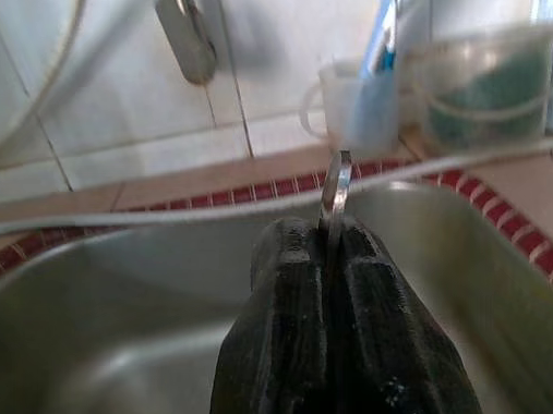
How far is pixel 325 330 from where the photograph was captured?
63 millimetres

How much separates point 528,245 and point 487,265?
0.047m

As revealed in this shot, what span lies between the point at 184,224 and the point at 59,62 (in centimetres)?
17.3

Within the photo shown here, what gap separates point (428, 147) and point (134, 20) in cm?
27.7

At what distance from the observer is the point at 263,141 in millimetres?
449

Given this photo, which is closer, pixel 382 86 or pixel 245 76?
pixel 382 86

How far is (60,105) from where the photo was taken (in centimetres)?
41.3

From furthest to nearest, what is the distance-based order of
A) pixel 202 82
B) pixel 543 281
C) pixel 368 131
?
1. pixel 368 131
2. pixel 202 82
3. pixel 543 281

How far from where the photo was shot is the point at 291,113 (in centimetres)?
43.8

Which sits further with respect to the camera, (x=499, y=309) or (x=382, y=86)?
(x=382, y=86)

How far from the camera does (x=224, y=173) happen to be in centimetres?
43.2

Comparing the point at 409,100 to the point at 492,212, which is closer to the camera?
the point at 492,212

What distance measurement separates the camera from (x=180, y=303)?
1.426 feet

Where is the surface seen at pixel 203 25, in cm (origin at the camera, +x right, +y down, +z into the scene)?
(-6.3, -15.7, 38.1)

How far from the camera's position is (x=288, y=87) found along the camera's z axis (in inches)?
16.77

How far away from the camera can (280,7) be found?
0.390 meters

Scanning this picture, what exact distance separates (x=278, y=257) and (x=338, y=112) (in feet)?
1.077

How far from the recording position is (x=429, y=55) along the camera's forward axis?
0.337 metres

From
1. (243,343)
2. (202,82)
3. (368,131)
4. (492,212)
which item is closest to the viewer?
(243,343)

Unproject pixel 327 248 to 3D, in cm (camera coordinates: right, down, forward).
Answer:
(1.0, 0.8, 8.5)

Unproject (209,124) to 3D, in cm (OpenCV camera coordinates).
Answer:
(-6.6, -8.2, 43.7)

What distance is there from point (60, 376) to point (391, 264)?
1.344 feet

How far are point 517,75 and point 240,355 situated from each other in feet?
1.133
